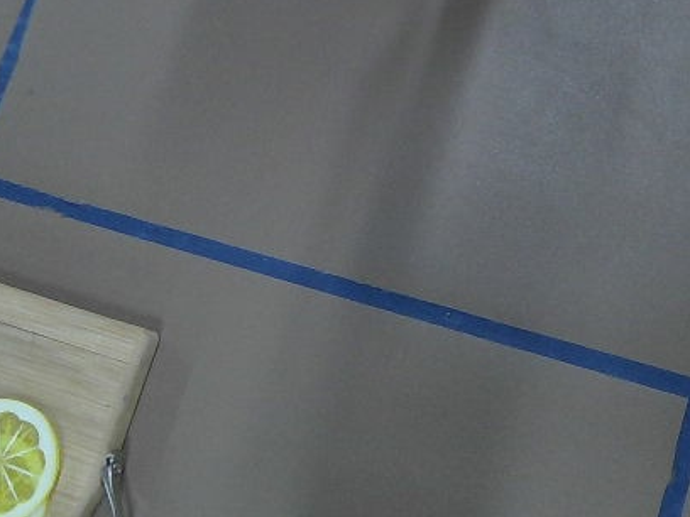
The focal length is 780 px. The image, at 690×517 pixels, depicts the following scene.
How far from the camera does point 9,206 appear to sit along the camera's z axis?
0.43 m

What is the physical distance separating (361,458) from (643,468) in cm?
13.3

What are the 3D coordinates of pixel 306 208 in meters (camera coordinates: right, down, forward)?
(-0.020, -0.026, 0.407)

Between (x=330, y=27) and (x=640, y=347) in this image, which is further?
(x=330, y=27)

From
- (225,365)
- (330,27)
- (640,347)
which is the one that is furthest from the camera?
(330,27)

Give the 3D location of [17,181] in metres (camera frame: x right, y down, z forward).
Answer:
(-0.179, -0.042, 0.435)

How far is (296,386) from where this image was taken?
38.9cm

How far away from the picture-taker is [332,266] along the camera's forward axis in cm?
39.9

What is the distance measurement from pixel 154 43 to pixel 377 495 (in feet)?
0.89

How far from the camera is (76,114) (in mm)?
438

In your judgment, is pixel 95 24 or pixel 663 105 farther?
pixel 95 24

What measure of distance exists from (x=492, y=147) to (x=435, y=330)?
98mm

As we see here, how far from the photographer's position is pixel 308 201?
408mm

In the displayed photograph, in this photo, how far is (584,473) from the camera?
360 mm

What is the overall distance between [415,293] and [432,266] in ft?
0.05

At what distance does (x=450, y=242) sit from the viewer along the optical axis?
39.2 cm

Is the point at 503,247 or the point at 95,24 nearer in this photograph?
the point at 503,247

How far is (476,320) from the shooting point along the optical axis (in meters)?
0.38

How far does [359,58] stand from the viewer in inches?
16.53

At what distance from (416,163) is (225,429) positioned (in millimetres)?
166

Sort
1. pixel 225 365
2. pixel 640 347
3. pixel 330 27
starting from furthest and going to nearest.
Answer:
pixel 330 27 > pixel 225 365 > pixel 640 347

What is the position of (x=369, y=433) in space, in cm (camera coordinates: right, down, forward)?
(1.2, 8.6, 37.9)

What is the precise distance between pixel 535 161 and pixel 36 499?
295 millimetres
